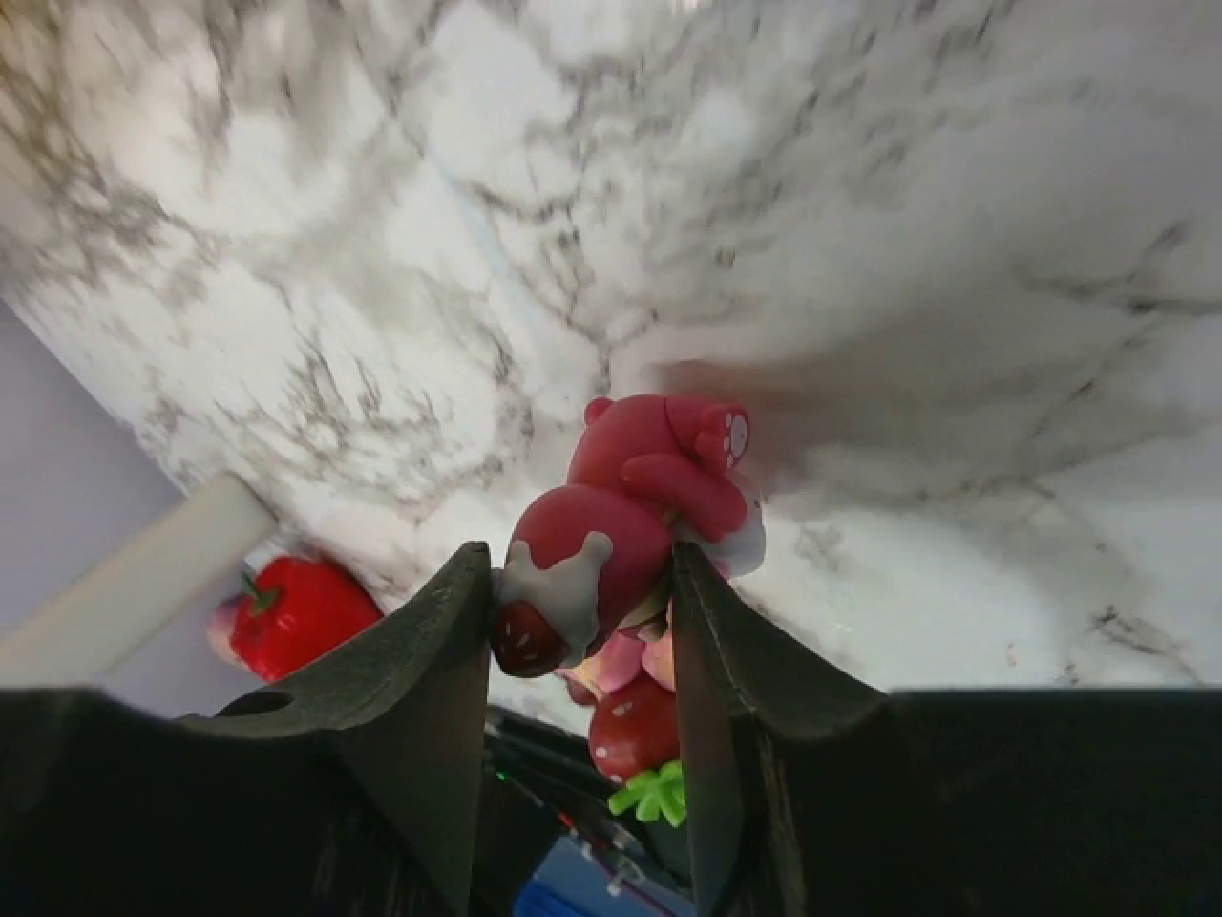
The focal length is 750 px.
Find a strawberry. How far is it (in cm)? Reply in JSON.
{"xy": [302, 606], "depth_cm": 41.3}
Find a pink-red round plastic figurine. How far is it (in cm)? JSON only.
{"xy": [583, 577], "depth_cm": 12.7}
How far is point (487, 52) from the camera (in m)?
0.138
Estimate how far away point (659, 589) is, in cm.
14.0
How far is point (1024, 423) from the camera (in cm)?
12.3
